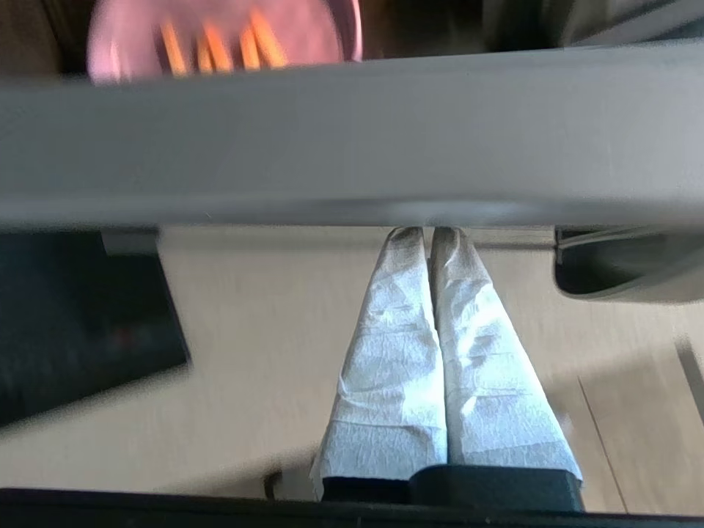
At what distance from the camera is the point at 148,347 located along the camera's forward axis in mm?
426

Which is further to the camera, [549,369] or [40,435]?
[40,435]

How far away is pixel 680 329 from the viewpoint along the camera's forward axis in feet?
1.103

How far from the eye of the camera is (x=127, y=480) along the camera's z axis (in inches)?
17.43

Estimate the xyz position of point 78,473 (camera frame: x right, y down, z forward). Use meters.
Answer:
(-0.258, 0.198, 0.456)

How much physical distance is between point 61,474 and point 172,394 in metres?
0.150

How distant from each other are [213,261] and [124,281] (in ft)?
0.280

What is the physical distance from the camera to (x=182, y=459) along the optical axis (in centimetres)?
42.7

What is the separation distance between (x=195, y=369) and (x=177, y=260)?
9.7cm

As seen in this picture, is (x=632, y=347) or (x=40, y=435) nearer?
(x=632, y=347)

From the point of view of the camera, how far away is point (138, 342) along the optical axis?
0.428 meters

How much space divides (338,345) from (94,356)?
0.229 metres

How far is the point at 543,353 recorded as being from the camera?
1.174ft

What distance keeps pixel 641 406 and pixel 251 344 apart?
33.1cm

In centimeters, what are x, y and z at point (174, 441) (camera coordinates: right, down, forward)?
(-15.8, 15.9, 42.8)

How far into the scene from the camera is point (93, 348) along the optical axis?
44.1 centimetres

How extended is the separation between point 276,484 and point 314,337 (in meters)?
0.134

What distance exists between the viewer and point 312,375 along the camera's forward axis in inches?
15.66

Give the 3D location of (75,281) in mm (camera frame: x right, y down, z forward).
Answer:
(-253, 16, 442)

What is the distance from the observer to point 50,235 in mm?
446
